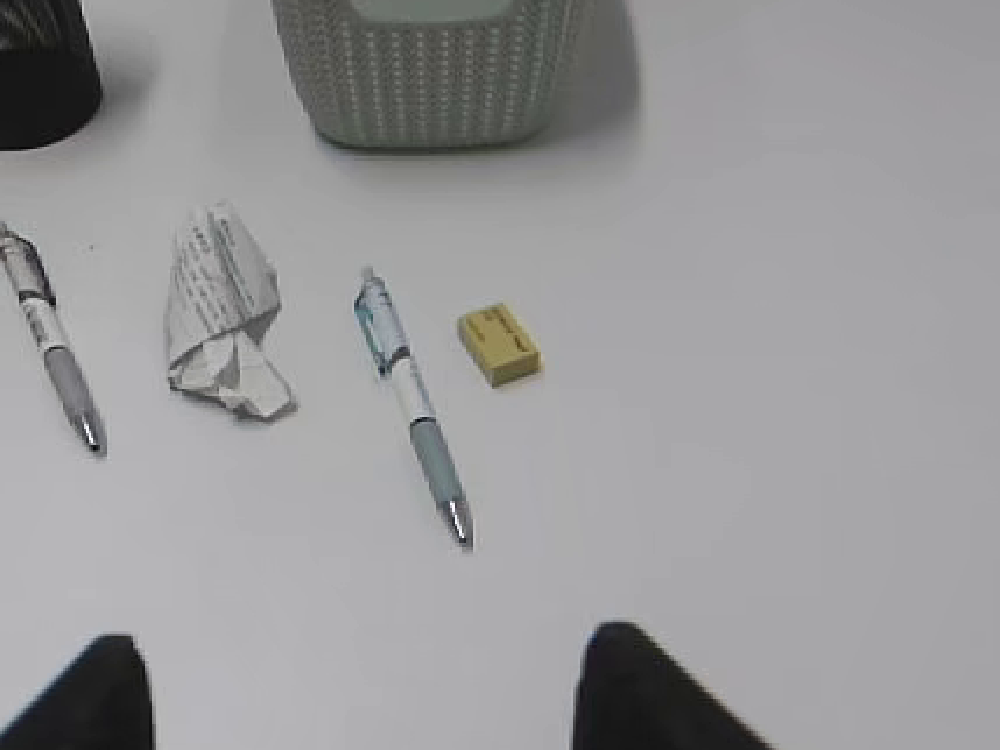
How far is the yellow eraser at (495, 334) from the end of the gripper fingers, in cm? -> roughly 34.3 cm
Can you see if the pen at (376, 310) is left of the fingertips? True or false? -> false
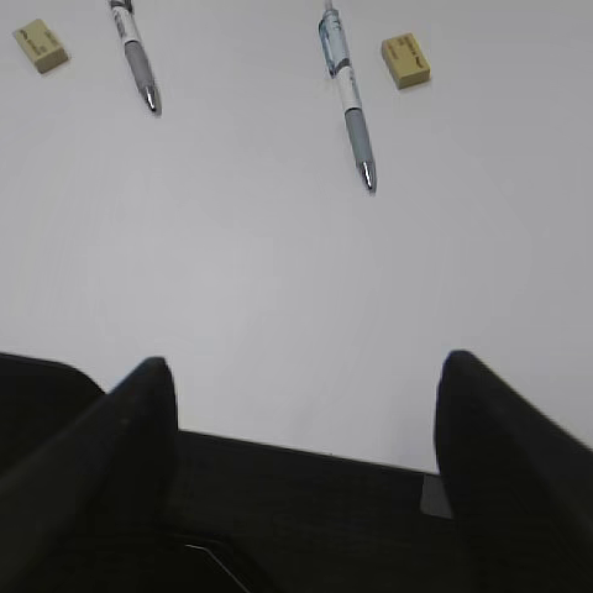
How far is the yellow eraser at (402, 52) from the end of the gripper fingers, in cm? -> roughly 31.7 cm
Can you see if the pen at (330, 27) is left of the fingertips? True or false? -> false
